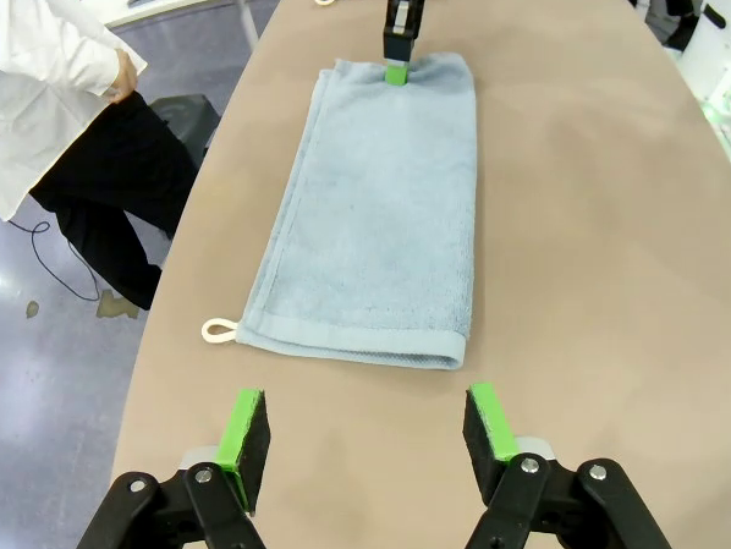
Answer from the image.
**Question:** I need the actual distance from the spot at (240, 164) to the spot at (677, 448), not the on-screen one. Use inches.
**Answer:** The segment joining the spot at (240, 164) and the spot at (677, 448) has a length of 18.3 in.

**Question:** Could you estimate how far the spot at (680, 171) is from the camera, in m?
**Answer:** Seen from the camera, the spot at (680, 171) lies at a depth of 0.373 m.

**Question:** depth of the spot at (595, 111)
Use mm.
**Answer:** Along the camera's viewing axis, the spot at (595, 111) is 424 mm out.

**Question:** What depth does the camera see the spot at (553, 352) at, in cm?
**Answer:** The spot at (553, 352) has a depth from the camera of 30.0 cm.

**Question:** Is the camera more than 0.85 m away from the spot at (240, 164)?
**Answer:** No

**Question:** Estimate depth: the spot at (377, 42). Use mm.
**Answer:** The range from the camera to the spot at (377, 42) is 521 mm.

